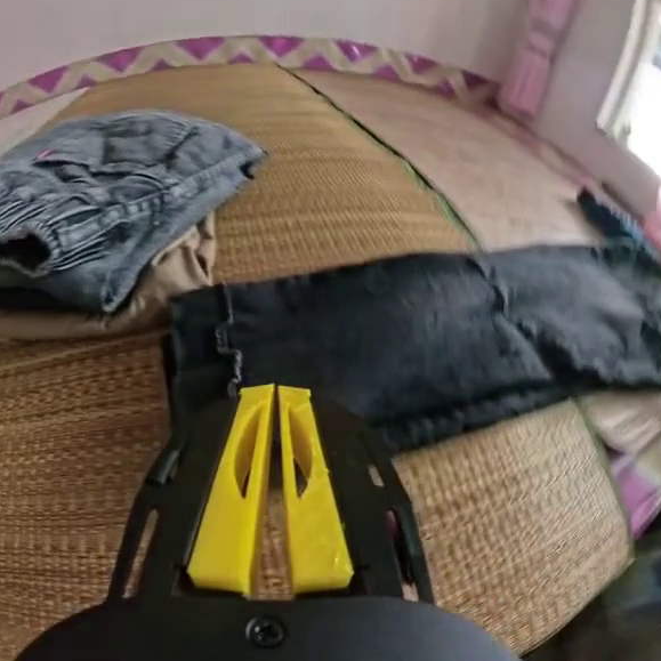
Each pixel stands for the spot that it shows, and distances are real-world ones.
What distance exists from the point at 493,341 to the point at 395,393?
22.0 centimetres

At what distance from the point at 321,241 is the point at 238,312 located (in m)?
0.24

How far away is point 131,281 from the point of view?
36.3 cm

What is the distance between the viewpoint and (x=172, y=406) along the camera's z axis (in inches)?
13.74

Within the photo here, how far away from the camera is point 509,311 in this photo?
567 millimetres

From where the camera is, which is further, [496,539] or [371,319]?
[371,319]

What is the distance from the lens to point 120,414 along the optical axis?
331 mm

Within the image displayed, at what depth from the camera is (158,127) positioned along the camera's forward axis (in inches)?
20.35

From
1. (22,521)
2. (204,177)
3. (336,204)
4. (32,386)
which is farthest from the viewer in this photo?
(336,204)

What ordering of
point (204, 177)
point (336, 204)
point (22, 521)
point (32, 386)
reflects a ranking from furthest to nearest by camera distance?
point (336, 204) > point (204, 177) > point (32, 386) > point (22, 521)

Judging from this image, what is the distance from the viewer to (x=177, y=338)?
381 millimetres

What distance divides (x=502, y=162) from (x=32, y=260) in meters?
1.72

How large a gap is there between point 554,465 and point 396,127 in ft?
4.58

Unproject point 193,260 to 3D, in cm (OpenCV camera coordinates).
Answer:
(-18.3, -10.1, 41.2)

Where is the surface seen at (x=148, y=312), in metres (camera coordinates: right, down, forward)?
(-0.238, -0.031, 0.383)

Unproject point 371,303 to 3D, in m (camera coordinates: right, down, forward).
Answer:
(0.062, -0.042, 0.490)

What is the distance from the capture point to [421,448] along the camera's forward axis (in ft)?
1.21

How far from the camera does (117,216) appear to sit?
1.019ft

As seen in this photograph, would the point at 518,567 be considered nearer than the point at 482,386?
Yes

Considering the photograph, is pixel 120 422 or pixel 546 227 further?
pixel 546 227

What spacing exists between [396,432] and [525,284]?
19.57 inches

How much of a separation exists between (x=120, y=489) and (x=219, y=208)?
0.55 m

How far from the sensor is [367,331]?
456mm
